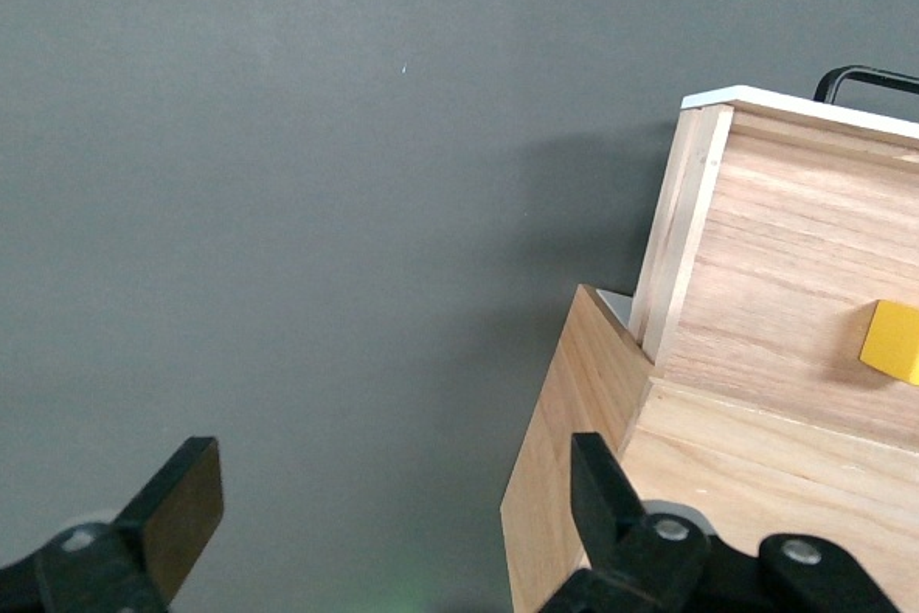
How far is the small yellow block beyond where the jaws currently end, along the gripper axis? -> The fingertips would draw even with the small yellow block after a forward move of 248 mm.
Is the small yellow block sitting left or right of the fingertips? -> From the hand's current position, the small yellow block is to the right.
